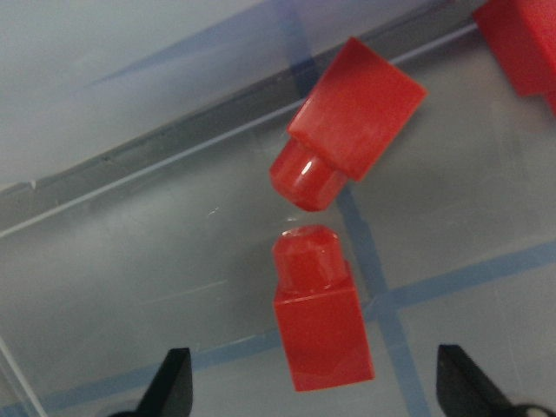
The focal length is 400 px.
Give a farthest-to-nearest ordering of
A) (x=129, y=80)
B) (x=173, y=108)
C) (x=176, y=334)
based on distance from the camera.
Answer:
(x=176, y=334), (x=173, y=108), (x=129, y=80)

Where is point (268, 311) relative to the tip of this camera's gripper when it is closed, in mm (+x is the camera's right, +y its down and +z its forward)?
(-18, -11, 26)

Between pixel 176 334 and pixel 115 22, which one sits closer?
pixel 115 22

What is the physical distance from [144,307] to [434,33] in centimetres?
17.3

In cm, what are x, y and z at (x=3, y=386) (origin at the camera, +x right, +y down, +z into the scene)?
(-14.2, 9.1, 20.6)

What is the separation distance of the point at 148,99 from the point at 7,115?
0.044m

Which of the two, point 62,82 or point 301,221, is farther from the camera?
point 301,221

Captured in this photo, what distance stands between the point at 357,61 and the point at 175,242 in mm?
110

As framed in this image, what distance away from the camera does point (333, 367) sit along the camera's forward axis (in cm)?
14.6

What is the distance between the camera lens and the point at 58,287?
19.2 cm

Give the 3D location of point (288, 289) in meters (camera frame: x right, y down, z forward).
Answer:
(0.003, 0.030, 0.150)

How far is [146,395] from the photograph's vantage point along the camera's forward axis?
0.374ft

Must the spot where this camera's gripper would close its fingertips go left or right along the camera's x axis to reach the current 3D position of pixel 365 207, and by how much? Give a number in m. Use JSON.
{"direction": "right", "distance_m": 0.024}

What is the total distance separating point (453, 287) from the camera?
17.8 cm

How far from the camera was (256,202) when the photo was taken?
0.581ft

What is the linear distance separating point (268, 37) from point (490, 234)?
0.402 ft

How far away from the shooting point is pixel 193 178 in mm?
177

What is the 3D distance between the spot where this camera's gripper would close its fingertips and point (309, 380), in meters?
0.014

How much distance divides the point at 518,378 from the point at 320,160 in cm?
14.1

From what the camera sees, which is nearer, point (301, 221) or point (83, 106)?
point (83, 106)

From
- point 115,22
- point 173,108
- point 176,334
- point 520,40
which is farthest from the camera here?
point 176,334

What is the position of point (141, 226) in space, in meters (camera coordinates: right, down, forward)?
(-0.063, 0.007, 0.183)

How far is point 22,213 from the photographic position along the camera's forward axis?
0.612ft

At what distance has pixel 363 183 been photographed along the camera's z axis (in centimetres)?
17.2

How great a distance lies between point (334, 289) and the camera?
0.473 ft

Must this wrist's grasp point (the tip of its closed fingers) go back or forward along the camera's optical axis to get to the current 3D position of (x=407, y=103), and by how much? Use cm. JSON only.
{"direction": "back", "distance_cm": 3.1}

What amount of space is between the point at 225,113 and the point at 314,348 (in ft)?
0.332
